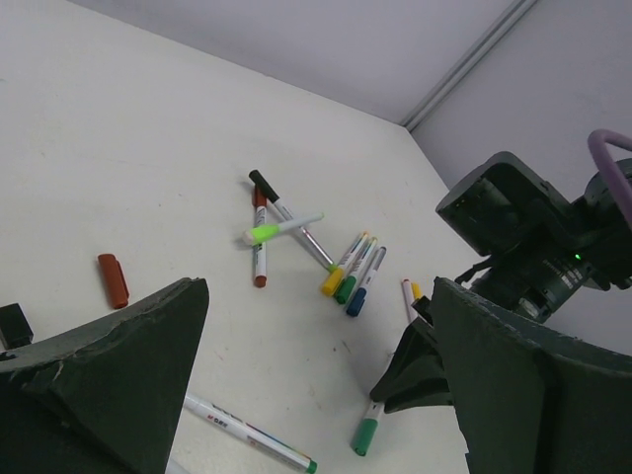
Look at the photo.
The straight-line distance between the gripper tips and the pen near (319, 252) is 28.0 centimetres.
